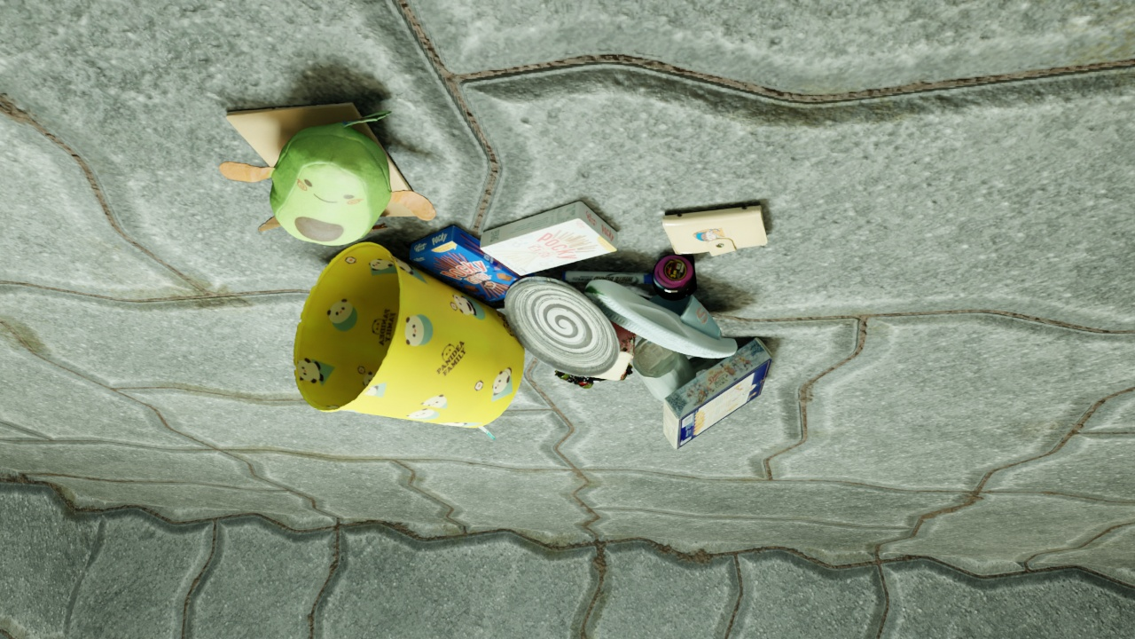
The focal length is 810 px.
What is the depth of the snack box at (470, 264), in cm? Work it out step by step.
Edge pixels: (411, 243), (503, 299)
True size ≈ 14.6 cm
Apparent size = √((503 - 411)² + (299 - 243)²) = 108 px
Depth = focal length × true size / apparent size = 810 × 14.6 / 108 = 109.5 cm
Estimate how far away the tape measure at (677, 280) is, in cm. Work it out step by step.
Edge pixels: (672, 253), (672, 300)
True size ≈ 6.0 cm
Apparent size = 300 - 253 = 47 px
Depth = focal length × true size / apparent size = 810 × 6.0 / 47 = 103.4 cm
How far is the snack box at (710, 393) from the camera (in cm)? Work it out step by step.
Edge pixels: (663, 426), (770, 356)
True size ≈ 21.0 cm
Apparent size = √((770 - 663)² + (426 - 356)²) = 128 px
Depth = focal length × true size / apparent size = 810 × 21.0 / 128 = 132.9 cm
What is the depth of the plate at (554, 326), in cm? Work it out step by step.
Edge pixels: (507, 290), (615, 362)
True size ≈ 17.9 cm
Apparent size = √((615 - 507)² + (362 - 290)²) = 130 px
Depth = focal length × true size / apparent size = 810 × 17.9 / 130 = 111.5 cm
